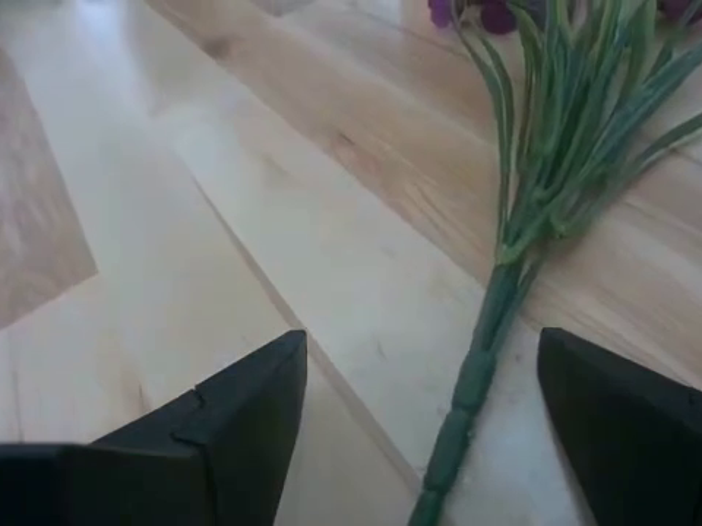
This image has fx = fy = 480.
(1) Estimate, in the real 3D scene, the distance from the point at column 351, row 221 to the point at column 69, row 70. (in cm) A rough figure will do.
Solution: About 22 cm apart.
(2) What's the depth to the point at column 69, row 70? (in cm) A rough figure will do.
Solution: 28 cm or so.
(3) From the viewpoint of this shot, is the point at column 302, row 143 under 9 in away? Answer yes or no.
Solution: yes
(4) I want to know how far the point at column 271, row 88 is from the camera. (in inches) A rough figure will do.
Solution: 8 in.
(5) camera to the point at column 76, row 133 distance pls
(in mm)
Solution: The point at column 76, row 133 sits about 228 mm away.
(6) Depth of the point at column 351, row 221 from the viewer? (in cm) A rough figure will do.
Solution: Approximately 15 cm.
